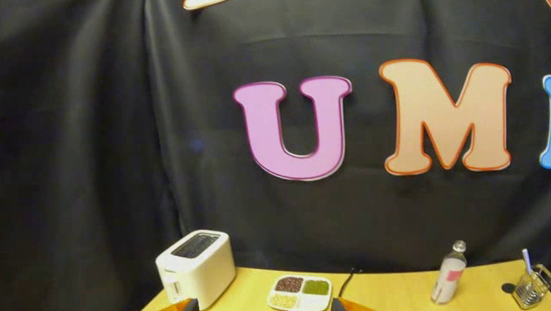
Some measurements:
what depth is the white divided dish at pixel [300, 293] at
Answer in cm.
60.7 cm
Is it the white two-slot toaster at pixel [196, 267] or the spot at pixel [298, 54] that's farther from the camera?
The spot at pixel [298, 54]
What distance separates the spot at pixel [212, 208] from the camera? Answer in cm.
84.8 cm
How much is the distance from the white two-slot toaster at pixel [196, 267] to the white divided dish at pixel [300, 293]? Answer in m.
0.275 m
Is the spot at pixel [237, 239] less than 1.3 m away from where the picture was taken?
Yes
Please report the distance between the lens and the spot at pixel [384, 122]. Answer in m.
0.622 m
